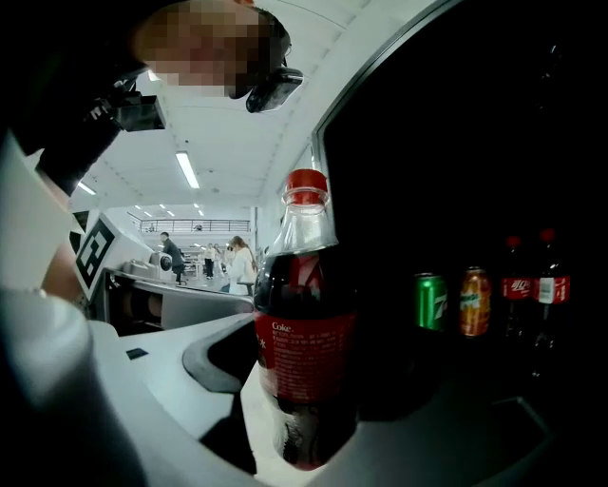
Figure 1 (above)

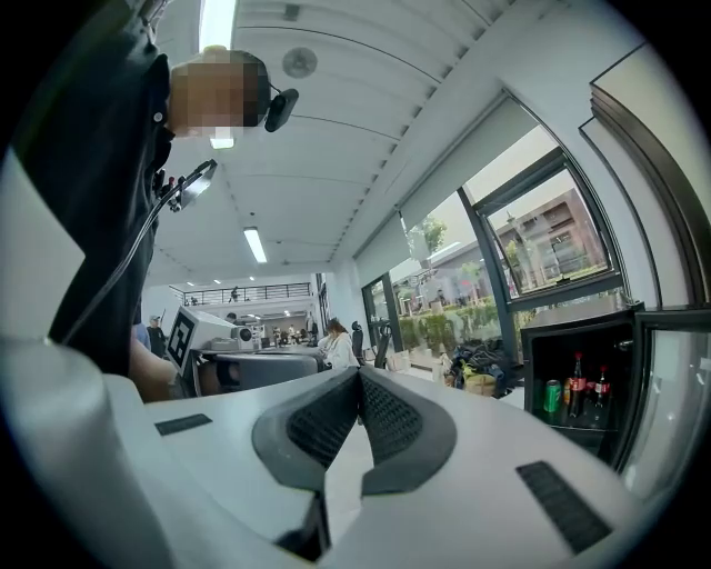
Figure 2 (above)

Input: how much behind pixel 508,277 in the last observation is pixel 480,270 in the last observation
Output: 0.23 m.
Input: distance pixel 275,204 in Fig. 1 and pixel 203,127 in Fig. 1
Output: 2.06 m.
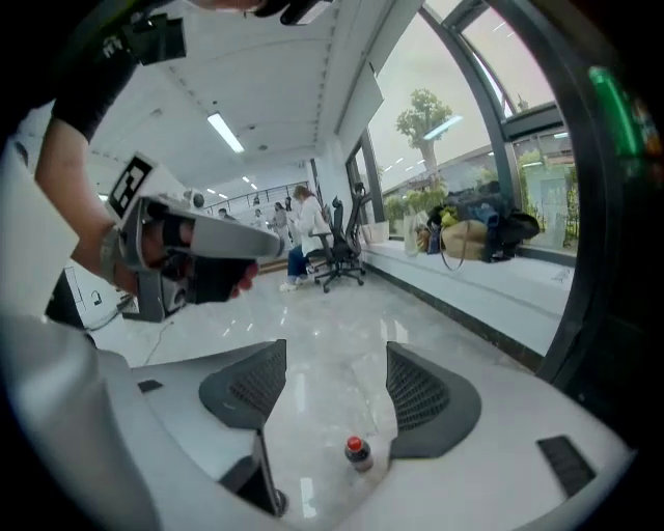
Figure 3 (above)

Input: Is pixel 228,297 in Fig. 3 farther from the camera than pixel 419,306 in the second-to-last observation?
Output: No.
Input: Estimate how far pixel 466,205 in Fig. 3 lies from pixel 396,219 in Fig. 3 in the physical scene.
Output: 1.24 m.
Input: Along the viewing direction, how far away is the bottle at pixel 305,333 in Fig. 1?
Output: 0.07 m.
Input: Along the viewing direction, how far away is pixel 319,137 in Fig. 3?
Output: 2.97 m.
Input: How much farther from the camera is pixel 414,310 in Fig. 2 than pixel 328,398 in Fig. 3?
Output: 1.63 m.
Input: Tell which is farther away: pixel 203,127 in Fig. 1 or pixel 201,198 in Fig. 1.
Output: Pixel 201,198 in Fig. 1.
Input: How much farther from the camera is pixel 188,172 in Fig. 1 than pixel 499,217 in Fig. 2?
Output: 0.96 m.
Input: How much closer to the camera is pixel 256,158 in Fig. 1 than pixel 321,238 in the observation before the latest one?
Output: 0.73 m.
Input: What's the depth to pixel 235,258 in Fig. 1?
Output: 1.70 m.
